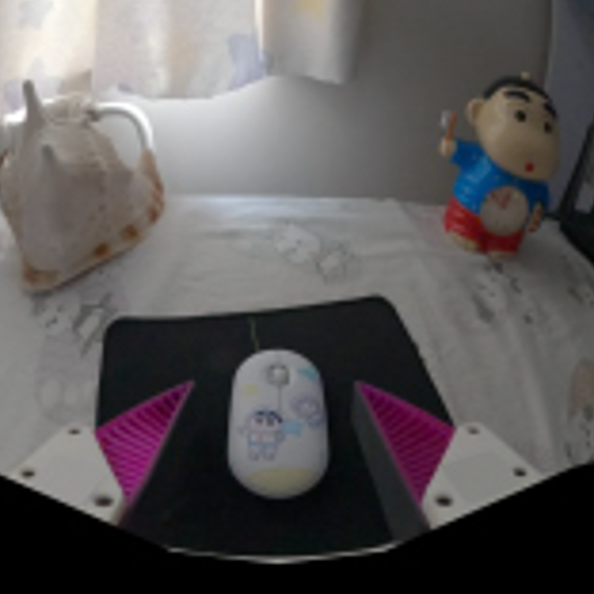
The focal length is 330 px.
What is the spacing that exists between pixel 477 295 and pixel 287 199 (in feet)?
0.842

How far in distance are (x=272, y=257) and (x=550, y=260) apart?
1.355ft

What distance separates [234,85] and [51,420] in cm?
45.9

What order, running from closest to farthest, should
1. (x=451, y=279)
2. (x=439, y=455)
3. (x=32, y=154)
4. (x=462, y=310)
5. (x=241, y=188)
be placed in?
(x=439, y=455) < (x=32, y=154) < (x=462, y=310) < (x=451, y=279) < (x=241, y=188)

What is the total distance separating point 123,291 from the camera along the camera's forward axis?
273 millimetres

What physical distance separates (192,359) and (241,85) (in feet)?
1.310

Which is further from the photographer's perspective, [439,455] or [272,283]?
[272,283]

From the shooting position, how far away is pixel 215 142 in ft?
1.821

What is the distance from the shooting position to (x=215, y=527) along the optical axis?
0.510ft

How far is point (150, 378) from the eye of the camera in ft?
0.717

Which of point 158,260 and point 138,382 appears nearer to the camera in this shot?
point 138,382

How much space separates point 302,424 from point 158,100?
56.7 centimetres

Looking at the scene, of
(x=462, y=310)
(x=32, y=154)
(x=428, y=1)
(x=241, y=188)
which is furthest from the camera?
(x=241, y=188)

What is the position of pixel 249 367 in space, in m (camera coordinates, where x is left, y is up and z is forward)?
(0.030, -0.046, 0.213)

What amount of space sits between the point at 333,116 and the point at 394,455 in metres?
0.581

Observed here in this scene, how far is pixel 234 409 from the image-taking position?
0.192 metres

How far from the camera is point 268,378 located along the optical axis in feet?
0.663

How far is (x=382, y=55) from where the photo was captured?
0.451m

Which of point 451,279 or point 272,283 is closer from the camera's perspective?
point 272,283

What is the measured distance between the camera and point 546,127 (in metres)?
0.235

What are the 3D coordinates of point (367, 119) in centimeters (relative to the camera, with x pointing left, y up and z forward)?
(-13.6, 32.4, 54.6)

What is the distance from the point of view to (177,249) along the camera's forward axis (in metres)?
0.321

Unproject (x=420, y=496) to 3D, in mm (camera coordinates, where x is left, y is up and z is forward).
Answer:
(-35, -56, 75)
